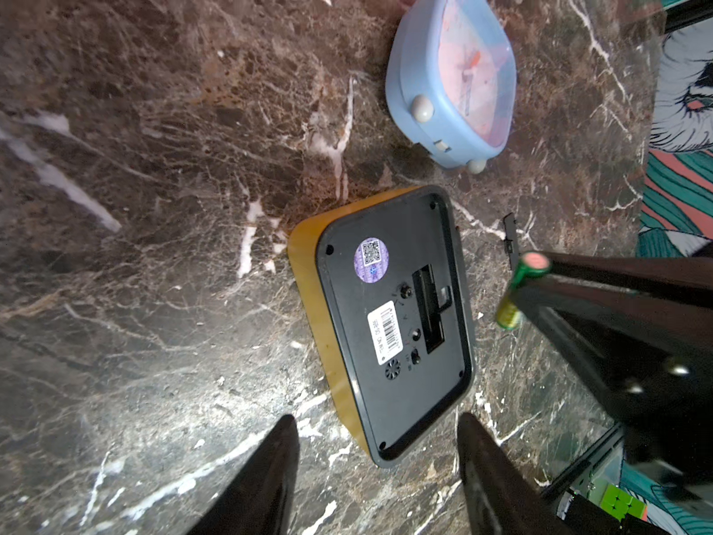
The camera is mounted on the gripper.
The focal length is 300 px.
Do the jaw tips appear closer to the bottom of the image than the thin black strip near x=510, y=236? yes
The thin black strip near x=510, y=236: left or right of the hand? right
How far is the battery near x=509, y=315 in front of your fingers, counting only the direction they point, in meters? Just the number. 0.073
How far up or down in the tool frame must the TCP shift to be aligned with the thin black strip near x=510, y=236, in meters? 0.031 down
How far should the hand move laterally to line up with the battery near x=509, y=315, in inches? 2.9 to the right
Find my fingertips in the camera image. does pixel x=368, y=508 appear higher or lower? lower
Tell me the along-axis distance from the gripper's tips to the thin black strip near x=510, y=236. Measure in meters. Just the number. 0.222
